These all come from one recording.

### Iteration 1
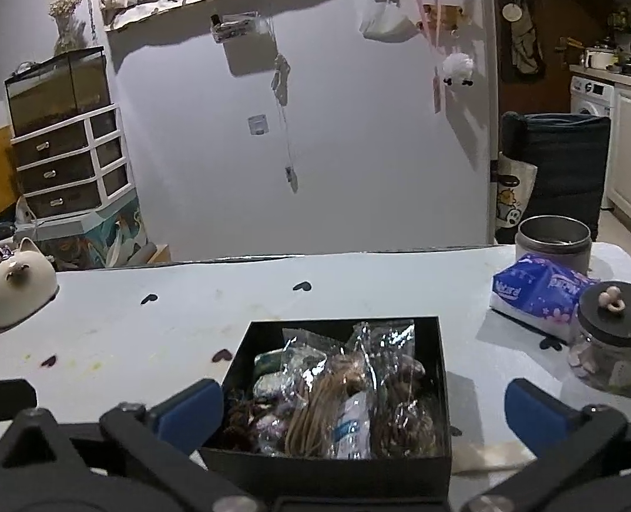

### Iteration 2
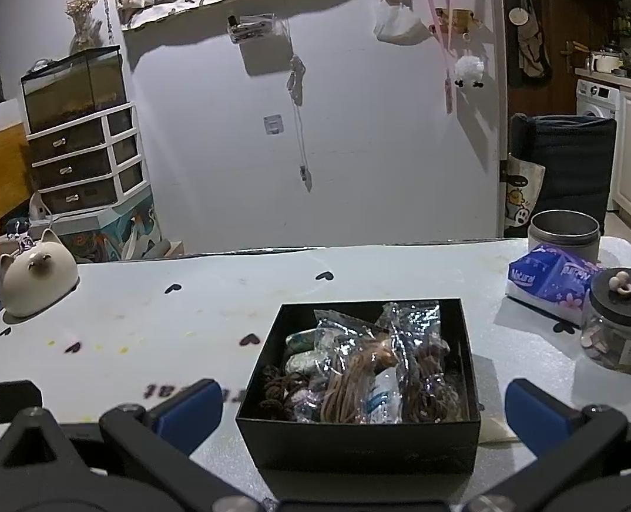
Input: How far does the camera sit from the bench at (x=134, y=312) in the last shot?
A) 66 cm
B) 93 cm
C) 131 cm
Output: A
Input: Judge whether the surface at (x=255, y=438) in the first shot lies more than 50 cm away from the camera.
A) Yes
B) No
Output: B
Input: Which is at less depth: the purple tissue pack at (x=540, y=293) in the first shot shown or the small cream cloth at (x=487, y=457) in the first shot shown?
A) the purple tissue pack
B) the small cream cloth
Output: B
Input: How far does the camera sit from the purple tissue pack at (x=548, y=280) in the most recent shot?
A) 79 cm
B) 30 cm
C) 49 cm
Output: C
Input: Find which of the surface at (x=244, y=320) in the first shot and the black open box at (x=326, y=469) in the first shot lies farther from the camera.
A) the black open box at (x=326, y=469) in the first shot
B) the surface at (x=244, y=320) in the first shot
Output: B
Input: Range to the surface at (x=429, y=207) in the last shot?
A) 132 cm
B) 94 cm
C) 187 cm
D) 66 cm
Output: A
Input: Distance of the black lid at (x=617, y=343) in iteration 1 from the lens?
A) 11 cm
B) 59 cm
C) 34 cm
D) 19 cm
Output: C
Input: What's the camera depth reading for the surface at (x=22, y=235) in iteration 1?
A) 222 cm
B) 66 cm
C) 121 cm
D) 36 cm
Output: C
